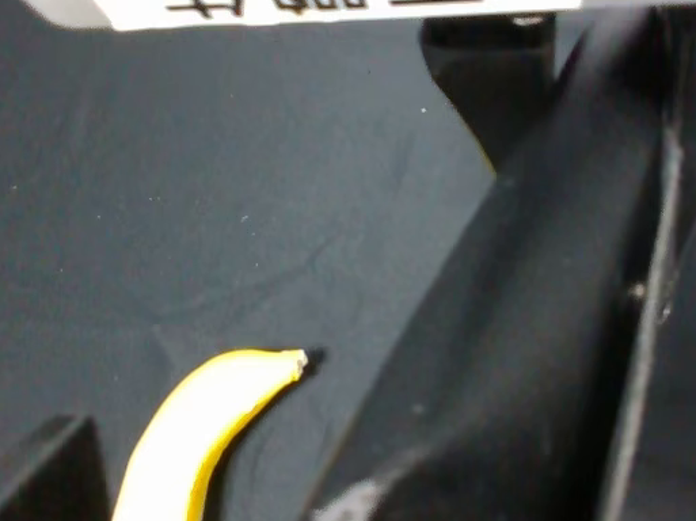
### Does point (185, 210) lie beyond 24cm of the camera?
yes

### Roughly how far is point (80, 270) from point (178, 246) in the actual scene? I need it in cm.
4.9cm

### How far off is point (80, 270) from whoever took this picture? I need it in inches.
16.4in

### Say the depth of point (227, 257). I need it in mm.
414mm

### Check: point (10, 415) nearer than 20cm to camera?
no

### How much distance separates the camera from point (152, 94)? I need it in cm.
46.8cm

